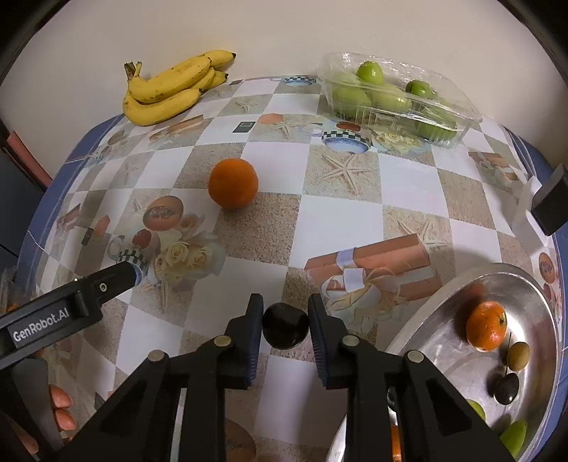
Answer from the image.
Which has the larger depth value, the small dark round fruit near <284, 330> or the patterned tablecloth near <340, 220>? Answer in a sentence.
The patterned tablecloth is the farther one.
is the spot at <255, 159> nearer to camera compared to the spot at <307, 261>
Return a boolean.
false
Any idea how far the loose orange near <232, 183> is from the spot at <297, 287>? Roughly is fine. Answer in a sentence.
It comes to 3 inches.
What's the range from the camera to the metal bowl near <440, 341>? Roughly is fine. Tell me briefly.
Close to 4 inches.
